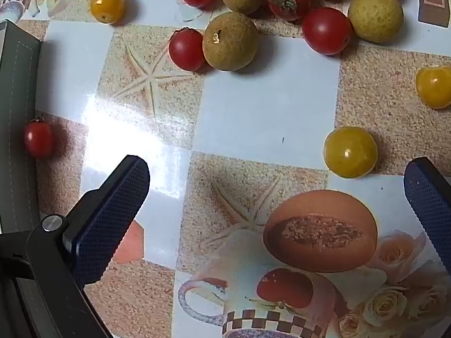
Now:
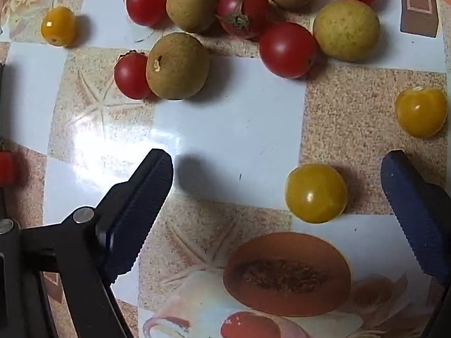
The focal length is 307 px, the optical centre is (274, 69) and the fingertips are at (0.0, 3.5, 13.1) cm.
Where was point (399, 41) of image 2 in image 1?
[417, 29]
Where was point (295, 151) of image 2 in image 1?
[331, 118]
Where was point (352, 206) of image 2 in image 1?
[379, 166]
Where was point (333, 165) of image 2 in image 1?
[364, 129]
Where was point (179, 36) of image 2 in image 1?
[235, 14]
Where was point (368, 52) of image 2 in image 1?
[393, 36]
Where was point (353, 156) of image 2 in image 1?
[380, 123]
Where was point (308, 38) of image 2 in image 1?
[345, 21]
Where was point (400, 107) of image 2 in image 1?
[420, 82]
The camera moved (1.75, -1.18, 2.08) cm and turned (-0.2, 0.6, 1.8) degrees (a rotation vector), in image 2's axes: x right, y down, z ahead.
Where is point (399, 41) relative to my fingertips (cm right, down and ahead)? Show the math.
Same point in image 1: (417, 29)
Lens distortion: too large to triangulate
Depth by eye ≈ 13.3 cm
Right of the camera ≈ 5.7 cm
Down from the camera ≈ -1.3 cm
From the fingertips = (right, down, depth) − fingertips = (5.7, -1.3, 13.3) − (0.0, 3.5, 13.1) = (5.7, -4.8, 0.2) cm
Would closing now pinch that exact spot? no
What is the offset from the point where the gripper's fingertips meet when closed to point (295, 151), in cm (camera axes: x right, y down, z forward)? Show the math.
Same point in image 1: (331, 118)
Lens distortion: small
Corrected for the turn = (331, 118) rotated by (0.2, -0.6, -1.8) degrees = (329, 115)
Parallax in y = 115 − 151 = -36 px
Pixels from centre = 115 − 69 = 46 px
Depth = (focal length × move down − pixels from centre × move ahead) / parallax = (307 × (-1.18) − 46 × 2.08) / (-36) = (-362.26 − 95.68) / (-36) = -457.94 / (-36) = 12.7 cm
Right of the camera = (x − centre x) × depth / focal length = (295 − 274) × 12.7 / 307 = 0.9 cm
Down from the camera = (y − centre y) × depth / focal length = (151 − 69) × 12.7 / 307 = 3.4 cm
From the fingertips = (right, down, depth) − fingertips = (0.9, 3.4, 12.7) − (0.0, 3.5, 13.1) = (0.9, -0.1, -0.4) cm
Would closing now pinch that exact spot? yes
